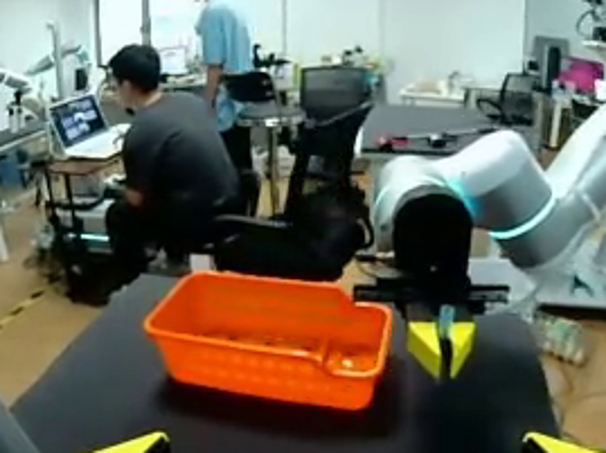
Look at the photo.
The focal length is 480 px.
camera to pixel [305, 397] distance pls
Approx. 0.540 metres.

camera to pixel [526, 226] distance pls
Approx. 0.511 metres.

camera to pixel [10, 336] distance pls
Approx. 1.975 metres.

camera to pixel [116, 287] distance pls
Approx. 2.377 metres.

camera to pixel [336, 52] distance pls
Approx. 4.967 metres.

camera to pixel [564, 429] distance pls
Approx. 1.356 metres.

